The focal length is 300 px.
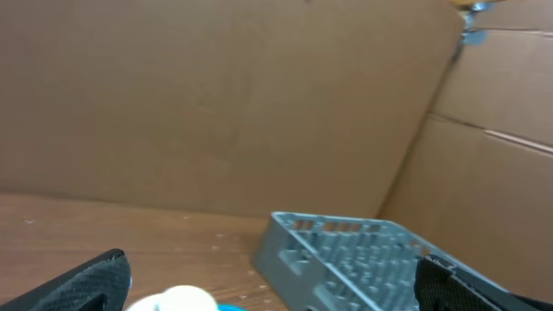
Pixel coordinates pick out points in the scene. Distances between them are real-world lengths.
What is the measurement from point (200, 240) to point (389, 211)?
77.9cm

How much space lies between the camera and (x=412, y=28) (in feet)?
2.805

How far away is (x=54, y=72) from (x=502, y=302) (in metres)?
0.600

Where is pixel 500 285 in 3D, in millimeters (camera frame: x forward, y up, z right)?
(832, -364, 627)

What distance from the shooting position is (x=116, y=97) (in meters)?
0.534

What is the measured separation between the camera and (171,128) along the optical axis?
60.4cm

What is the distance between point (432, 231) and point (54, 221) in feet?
3.346

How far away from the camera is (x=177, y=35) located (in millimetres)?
548

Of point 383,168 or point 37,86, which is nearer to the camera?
point 37,86

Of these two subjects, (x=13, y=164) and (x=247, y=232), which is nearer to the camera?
(x=13, y=164)

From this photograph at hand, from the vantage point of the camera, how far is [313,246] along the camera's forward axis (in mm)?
692

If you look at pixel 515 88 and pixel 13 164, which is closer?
pixel 13 164

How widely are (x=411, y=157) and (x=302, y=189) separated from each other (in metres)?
0.476

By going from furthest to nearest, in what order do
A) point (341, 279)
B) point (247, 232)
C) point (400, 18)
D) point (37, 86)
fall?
point (400, 18), point (247, 232), point (37, 86), point (341, 279)

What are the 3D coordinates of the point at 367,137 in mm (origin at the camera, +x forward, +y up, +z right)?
(927, 55, 279)

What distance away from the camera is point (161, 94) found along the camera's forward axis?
0.571 metres

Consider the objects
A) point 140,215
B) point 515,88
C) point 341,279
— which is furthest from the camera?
point 515,88

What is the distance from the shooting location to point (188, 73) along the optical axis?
0.582m

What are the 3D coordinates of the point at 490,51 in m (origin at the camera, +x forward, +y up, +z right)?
(0.945, 0.327, 0.673)

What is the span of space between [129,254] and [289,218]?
30.3 cm

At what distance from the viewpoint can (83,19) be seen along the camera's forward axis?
1.542ft

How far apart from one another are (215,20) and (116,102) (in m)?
0.237

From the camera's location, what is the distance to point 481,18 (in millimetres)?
976
